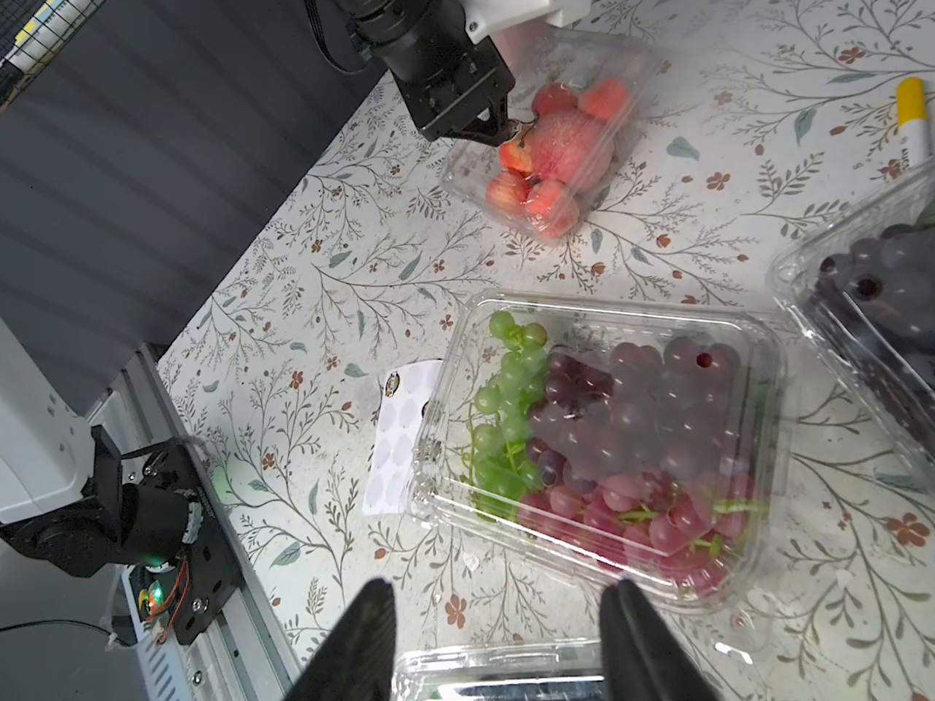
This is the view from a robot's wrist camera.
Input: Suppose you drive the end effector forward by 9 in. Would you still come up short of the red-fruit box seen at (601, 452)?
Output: nope
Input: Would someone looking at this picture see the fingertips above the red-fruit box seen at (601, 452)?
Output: nope
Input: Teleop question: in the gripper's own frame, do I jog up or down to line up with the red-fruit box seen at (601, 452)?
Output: down
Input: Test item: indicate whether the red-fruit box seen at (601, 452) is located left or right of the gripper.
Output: right
